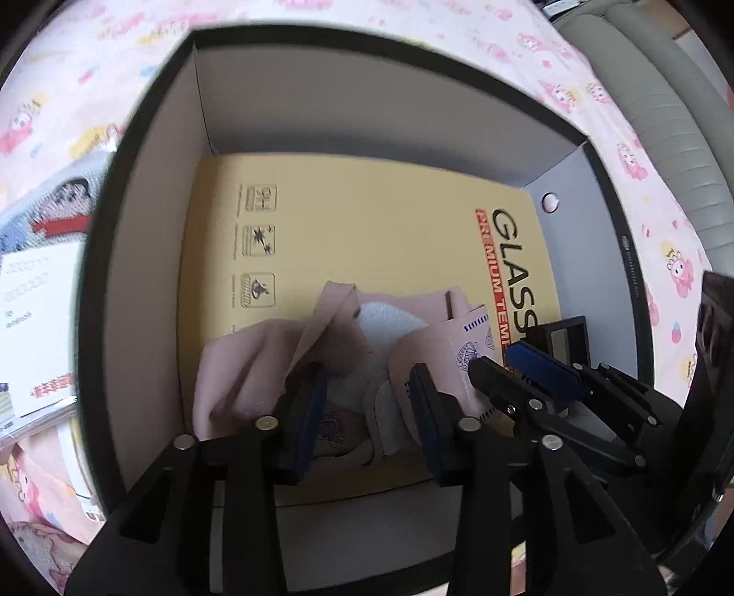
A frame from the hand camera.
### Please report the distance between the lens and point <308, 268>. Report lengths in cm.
Roughly 16.3 centimetres.

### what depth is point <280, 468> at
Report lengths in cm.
Roughly 6.7 centimetres.

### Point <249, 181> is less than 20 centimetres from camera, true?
Yes.

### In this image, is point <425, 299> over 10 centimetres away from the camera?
Yes.

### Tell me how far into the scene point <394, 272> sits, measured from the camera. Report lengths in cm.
Roughly 17.8 centimetres.

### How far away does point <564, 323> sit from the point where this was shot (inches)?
Roughly 7.3 inches.

